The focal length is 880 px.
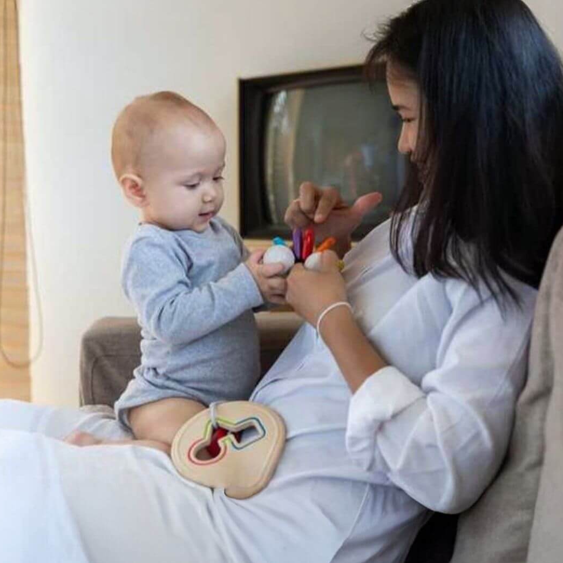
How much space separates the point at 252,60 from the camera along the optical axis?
3301mm

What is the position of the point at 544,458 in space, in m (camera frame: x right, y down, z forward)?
(0.25, 0.17, 0.85)

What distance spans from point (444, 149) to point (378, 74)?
33 cm

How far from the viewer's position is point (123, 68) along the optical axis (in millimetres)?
3302

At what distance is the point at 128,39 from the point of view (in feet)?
10.8

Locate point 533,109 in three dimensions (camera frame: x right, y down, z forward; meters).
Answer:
(0.28, -0.19, 0.97)

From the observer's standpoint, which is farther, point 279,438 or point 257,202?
point 257,202

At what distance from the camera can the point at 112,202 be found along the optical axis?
131 inches

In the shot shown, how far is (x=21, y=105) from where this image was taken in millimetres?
3008

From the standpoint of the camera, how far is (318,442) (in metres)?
1.04

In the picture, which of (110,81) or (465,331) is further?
(110,81)

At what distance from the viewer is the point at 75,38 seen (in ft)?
10.7

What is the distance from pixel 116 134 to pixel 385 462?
677 mm

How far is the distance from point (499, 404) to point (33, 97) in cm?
276

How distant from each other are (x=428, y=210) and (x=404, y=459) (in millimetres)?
282

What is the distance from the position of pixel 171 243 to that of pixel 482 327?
20.6 inches

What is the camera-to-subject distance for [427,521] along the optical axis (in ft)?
3.64

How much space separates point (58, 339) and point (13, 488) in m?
2.47

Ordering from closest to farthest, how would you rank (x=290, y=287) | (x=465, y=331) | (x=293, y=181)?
1. (x=465, y=331)
2. (x=290, y=287)
3. (x=293, y=181)

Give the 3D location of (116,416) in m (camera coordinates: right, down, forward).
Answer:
(-0.24, 0.20, 1.32)

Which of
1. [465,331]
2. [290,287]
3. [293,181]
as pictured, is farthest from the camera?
[293,181]

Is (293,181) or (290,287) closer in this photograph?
(290,287)

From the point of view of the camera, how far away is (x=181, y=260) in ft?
4.25
